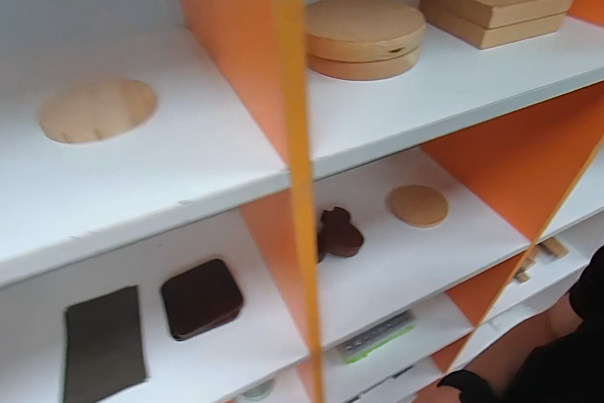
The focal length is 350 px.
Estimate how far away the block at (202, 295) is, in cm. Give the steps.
Edges: (165, 315), (237, 284)
True size ≈ 11.0 cm
Size in the image = sqrt((237 - 165)^2 + (315 - 284)^2) = 78 px
Depth = focal length * true size / size in the image = 350 * 11.0 / 78 = 49.4 cm
